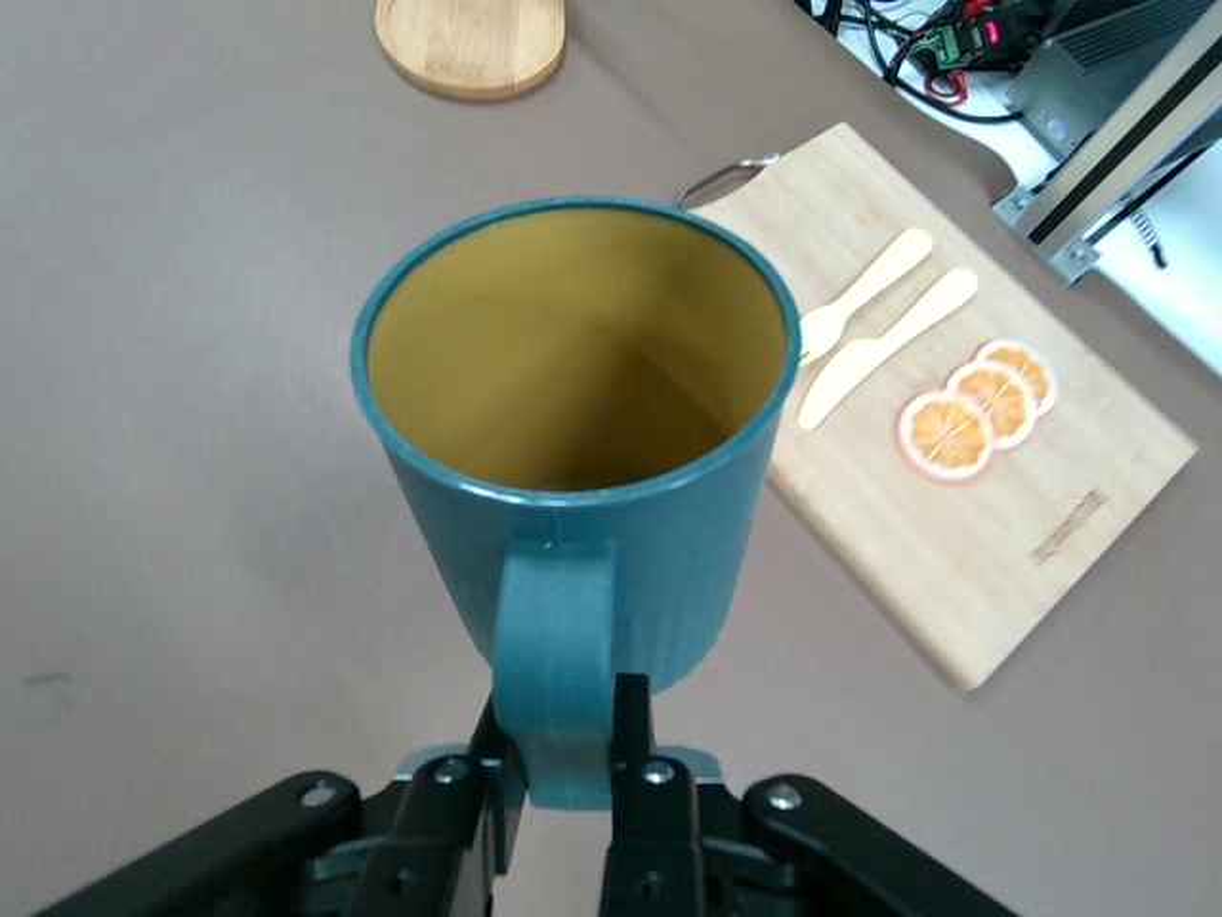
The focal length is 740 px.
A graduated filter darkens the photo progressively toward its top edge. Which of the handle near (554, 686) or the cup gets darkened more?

the cup

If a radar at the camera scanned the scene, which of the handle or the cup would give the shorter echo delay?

the handle

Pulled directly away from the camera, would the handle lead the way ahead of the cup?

no

